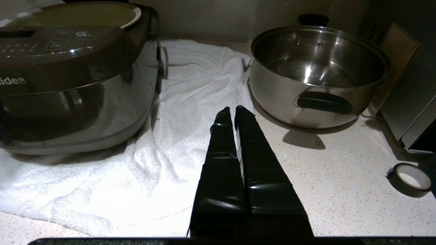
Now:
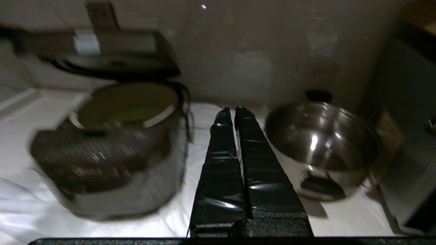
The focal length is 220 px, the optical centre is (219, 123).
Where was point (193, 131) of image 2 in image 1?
[167, 68]
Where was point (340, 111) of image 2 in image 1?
[338, 34]
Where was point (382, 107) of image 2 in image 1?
[388, 22]
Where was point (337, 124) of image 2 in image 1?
[334, 50]
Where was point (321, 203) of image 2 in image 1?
[318, 135]
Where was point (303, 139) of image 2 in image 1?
[294, 71]
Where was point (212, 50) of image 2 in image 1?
out of view
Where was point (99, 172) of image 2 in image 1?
[28, 83]
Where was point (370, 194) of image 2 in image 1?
[370, 123]
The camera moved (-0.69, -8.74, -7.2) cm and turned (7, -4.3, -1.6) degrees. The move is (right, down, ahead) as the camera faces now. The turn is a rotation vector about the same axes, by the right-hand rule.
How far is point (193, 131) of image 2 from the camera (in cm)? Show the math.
Same point in image 1: (167, 68)
Lens distortion: small
Without the rotation = (167, 68) rotated by (-7, 4.3, 1.6) degrees = (186, 95)
Disparity in y = 95 - 131 = -36 px
Pixels from centre = 95 - 123 = -28 px
Depth = (focal length × move down - pixels from centre × move ahead) / disparity = (220 × (-8.74) - (-28) × (-7.2)) / (-36) = (-1922.8 - 201.6) / (-36) = -2124.4 / (-36) = 59.0 cm
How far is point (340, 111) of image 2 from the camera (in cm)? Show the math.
Same point in image 1: (338, 34)
Lens distortion: small
Without the rotation = (338, 34) rotated by (-7, 4.3, 1.6) degrees = (357, 64)
Disparity in y = 64 - 111 = -47 px
Pixels from centre = 64 - 123 = -59 px
Depth = (focal length × move down - pixels from centre × move ahead) / disparity = (220 × (-8.74) - (-59) × (-7.2)) / (-47) = (-1922.8 - 424.8) / (-47) = -2347.6 / (-47) = 49.9 cm
